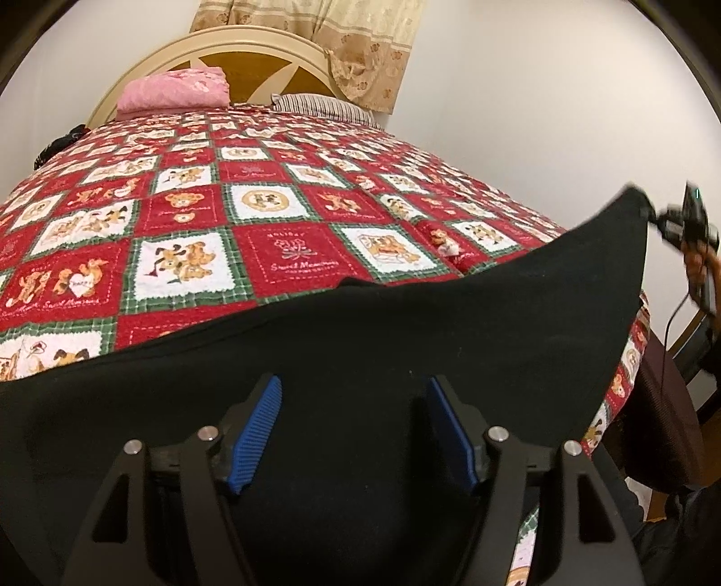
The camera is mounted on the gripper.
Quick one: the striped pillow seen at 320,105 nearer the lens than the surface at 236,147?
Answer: No
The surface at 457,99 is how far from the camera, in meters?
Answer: 1.560 meters
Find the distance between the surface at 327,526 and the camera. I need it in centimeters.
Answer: 7.5 centimeters
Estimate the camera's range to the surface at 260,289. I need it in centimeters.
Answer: 17.2 centimeters
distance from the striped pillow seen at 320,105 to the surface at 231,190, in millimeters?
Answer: 1345 millimeters
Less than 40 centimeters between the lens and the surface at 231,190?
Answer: Yes
